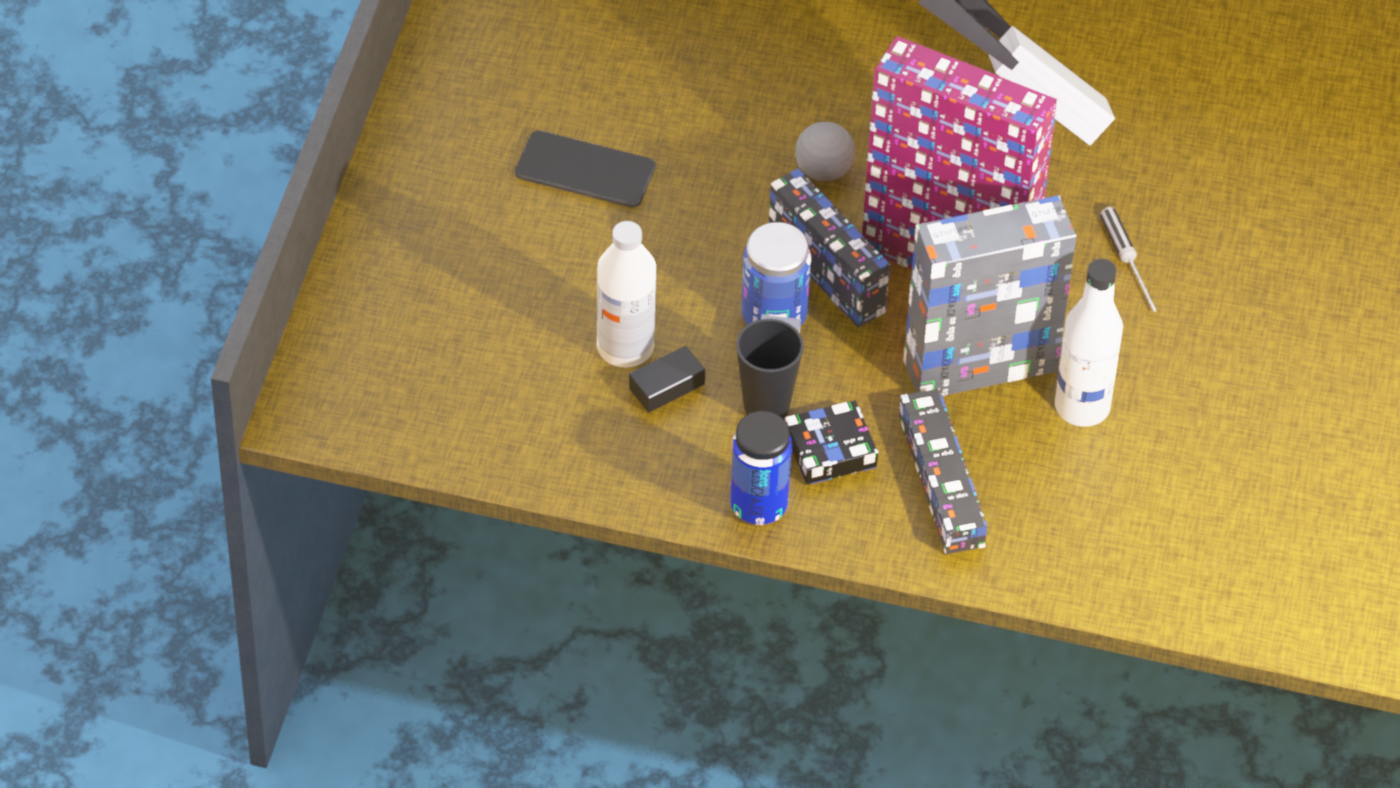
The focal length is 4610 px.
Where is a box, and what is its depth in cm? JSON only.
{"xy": [833, 248], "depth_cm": 498.7}
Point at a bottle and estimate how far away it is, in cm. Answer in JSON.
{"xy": [626, 299], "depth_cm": 489.7}
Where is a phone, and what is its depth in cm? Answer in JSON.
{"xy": [585, 168], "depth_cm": 514.9}
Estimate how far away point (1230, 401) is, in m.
4.981
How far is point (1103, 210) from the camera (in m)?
5.118
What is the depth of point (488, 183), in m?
5.144
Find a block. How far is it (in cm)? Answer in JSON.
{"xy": [667, 379], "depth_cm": 494.7}
